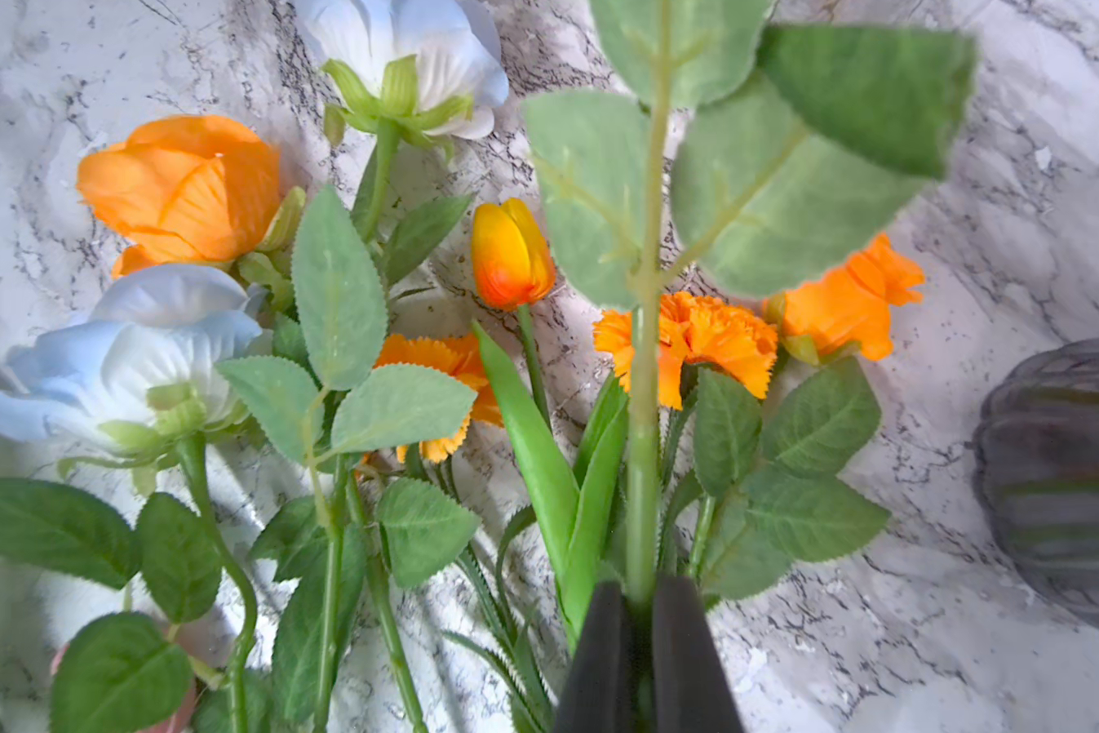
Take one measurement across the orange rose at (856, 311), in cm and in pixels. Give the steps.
Physical size ≈ 4.6 cm
Endpoints: (811, 339), (922, 271)
Size in pixels = sqrt((922 - 811)^2 + (339 - 271)^2) = 130 px
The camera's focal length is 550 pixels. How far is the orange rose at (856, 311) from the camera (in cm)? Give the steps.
Distance from the camera = focal length * physical size / size in pixels = 550 * 4.6 / 130 = 19.5 cm
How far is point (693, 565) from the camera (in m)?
0.208
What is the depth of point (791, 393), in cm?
21.3
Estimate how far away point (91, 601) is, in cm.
20.9
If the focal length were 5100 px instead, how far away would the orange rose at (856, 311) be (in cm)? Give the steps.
Distance from the camera = focal length * physical size / size in pixels = 5100 * 4.6 / 130 = 180.5 cm
